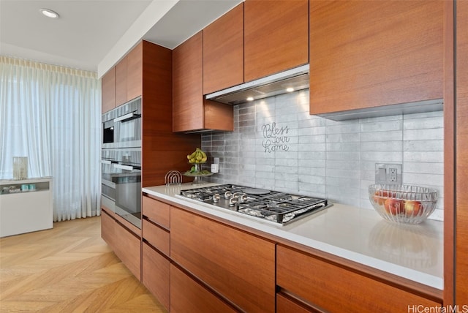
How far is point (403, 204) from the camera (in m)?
0.961
